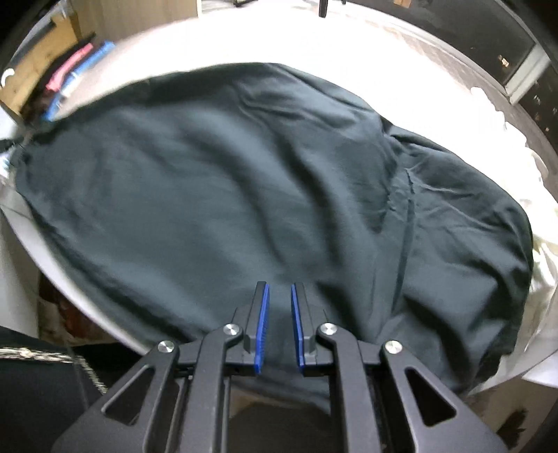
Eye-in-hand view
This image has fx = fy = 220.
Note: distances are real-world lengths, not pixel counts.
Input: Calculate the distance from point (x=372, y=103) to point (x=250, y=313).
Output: Around 33 cm.
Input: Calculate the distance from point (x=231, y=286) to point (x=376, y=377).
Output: Around 11 cm.
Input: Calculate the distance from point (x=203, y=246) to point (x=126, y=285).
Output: Around 7 cm.
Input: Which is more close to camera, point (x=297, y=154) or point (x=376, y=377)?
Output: Point (x=376, y=377) is nearer.
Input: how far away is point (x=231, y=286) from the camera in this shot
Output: Close to 15 cm.
